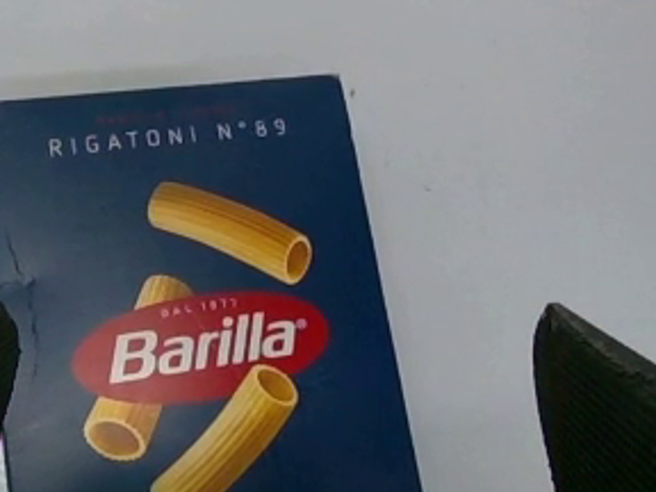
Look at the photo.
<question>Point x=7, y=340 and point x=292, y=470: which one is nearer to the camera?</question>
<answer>point x=7, y=340</answer>
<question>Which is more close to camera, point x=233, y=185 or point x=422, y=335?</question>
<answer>point x=233, y=185</answer>
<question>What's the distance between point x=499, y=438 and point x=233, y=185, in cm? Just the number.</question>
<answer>17.7</answer>
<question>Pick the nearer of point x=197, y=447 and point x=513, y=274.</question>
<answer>point x=197, y=447</answer>
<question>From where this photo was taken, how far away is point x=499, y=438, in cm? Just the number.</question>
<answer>40.5</answer>
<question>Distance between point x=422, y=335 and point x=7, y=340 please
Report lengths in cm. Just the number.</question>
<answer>27.9</answer>
